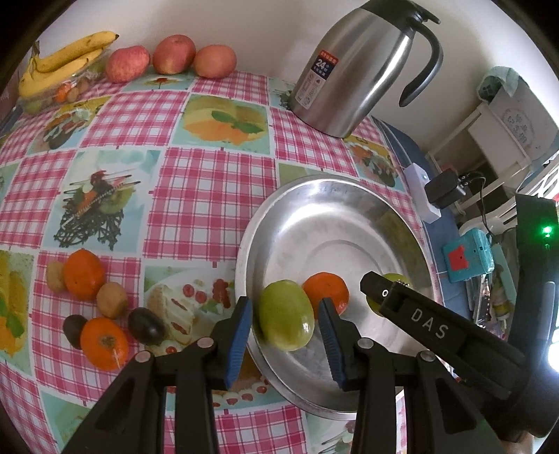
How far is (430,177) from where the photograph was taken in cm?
42.6

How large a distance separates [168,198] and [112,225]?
0.06m

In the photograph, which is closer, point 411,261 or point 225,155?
point 225,155

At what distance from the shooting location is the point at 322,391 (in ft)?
0.47

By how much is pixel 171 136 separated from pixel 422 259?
1.087ft

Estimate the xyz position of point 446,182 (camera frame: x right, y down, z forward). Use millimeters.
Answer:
(267, -104, 267)

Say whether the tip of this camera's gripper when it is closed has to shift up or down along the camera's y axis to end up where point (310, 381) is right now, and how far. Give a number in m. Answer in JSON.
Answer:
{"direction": "down", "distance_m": 0.076}

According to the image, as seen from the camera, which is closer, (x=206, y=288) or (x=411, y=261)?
(x=206, y=288)

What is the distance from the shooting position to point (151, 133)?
7.26 inches

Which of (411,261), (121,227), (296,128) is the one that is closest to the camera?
(121,227)

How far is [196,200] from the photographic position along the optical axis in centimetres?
17.9

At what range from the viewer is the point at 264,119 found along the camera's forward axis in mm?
256

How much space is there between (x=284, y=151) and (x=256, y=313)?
0.621ft

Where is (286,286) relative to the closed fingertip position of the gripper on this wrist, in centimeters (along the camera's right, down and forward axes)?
(0.2, -0.7, 1.5)

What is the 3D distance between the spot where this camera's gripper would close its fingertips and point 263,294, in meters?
0.02

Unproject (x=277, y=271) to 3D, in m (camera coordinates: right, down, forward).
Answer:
(-0.005, 0.021, 0.183)

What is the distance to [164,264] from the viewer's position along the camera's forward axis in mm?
150

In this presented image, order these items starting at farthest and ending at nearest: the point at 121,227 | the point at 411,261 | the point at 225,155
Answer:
the point at 411,261
the point at 225,155
the point at 121,227

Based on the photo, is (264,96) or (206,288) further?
(264,96)

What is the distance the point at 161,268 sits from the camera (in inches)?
5.84

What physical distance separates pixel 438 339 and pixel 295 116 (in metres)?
0.34

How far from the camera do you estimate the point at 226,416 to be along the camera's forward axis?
12.2cm

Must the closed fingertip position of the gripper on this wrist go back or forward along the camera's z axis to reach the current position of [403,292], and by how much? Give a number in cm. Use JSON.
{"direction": "back", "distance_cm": 3.8}

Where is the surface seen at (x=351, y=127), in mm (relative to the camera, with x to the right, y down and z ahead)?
(110, -193, 297)

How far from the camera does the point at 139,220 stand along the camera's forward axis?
0.15 m

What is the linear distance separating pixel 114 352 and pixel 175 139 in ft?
0.70

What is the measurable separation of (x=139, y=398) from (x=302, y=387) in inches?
4.94
